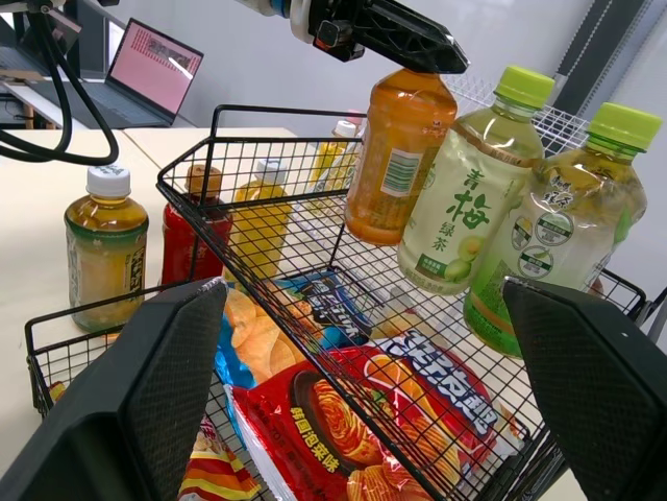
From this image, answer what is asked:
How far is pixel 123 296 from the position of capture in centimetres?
29.9

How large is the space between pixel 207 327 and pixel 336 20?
230mm

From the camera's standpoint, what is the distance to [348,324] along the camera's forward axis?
0.355m

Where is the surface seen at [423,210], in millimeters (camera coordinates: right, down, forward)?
(57, -28, 268)

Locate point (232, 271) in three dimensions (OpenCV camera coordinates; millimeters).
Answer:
(-53, 10, 208)

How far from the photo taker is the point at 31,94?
3.294 feet

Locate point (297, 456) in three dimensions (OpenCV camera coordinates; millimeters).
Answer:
(-24, 122, 243)

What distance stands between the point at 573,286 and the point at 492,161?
0.084 meters

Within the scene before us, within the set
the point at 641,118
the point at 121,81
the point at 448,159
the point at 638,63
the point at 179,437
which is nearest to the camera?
the point at 179,437

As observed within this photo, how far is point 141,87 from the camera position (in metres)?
1.176

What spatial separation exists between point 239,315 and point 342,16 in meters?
0.220

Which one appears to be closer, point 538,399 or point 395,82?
point 538,399

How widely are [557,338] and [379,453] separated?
0.203 metres

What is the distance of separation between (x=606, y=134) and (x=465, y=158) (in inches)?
2.74

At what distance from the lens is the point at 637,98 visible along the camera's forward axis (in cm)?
64.7

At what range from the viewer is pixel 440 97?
260mm

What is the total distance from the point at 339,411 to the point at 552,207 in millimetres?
182

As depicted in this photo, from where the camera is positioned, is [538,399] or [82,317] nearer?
[538,399]

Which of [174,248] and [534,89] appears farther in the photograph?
[174,248]

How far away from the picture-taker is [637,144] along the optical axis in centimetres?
19.8

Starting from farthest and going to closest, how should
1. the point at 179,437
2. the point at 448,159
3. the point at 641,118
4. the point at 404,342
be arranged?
the point at 404,342, the point at 448,159, the point at 641,118, the point at 179,437

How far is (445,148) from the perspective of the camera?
0.819 ft

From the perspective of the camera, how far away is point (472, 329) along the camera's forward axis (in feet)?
0.892
